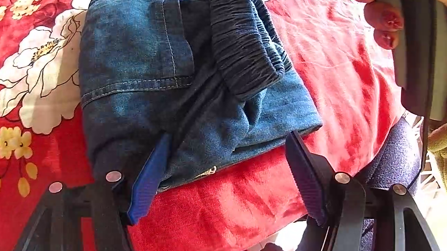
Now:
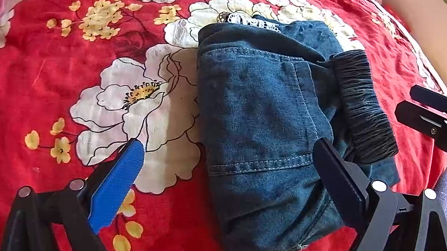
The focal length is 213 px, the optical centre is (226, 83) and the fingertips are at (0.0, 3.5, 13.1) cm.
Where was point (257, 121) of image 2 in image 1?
[113, 49]
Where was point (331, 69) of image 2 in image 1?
[207, 1]
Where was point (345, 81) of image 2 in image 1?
[216, 9]
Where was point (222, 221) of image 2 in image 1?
[89, 151]
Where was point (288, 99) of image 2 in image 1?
[148, 29]
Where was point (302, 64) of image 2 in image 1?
out of view
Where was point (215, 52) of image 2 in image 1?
[97, 2]
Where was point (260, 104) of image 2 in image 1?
[119, 34]
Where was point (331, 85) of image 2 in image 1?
[204, 16]
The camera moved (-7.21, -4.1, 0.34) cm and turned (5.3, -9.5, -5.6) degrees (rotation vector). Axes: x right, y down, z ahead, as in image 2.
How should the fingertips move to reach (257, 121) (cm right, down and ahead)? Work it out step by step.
In image 1: (113, 49)
Lens distortion: too large to triangulate
Estimated depth ≈ 13.8 cm
Right of the camera = (x − centre x) × depth / focal length = (257 − 226) × 13.8 / 213 = 2.0 cm
Down from the camera = (y − centre y) × depth / focal length = (121 − 83) × 13.8 / 213 = 2.5 cm
Offset = (right, down, depth) − fingertips = (2.0, 2.5, 13.8) − (0.0, 3.5, 13.1) = (2.0, -1.0, 0.7) cm
Would closing now pinch that exact spot? maybe
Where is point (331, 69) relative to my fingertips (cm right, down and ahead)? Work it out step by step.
In image 1: (207, 1)
Lens distortion: too large to triangulate
Estimated depth ≈ 16.6 cm
Right of the camera ≈ 8.9 cm
Down from the camera ≈ -1.2 cm
Offset = (right, down, depth) − fingertips = (8.9, -1.2, 16.6) − (0.0, 3.5, 13.1) = (8.9, -4.7, 3.5) cm
Would closing now pinch that exact spot? no
